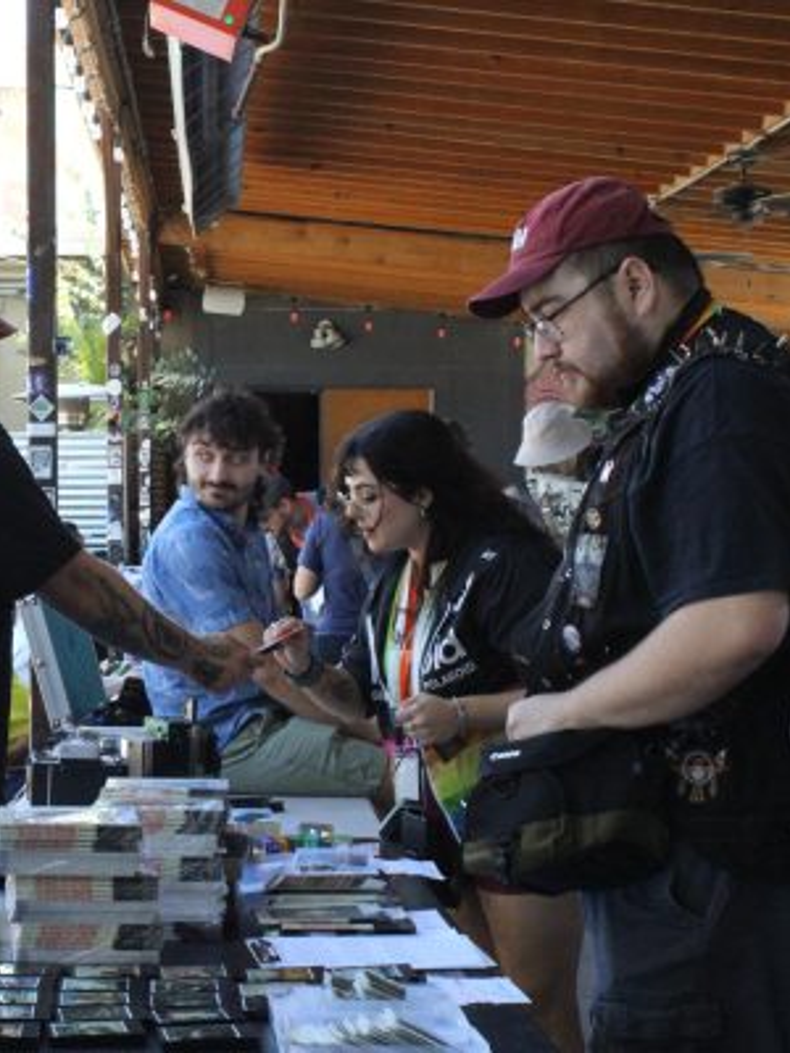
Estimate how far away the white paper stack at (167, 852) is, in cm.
247.3
